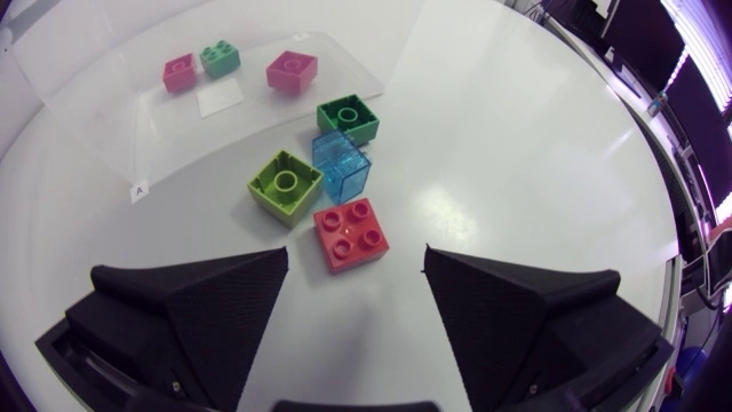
The red duplo brick at [351, 238] is approximately 0.032 m in width.
Taking depth into account, the red duplo brick at [351, 238] and the green brick at [344, 115] are 0.090 m apart.
The distance between the lens and the green brick at [344, 115] is 0.177 m.
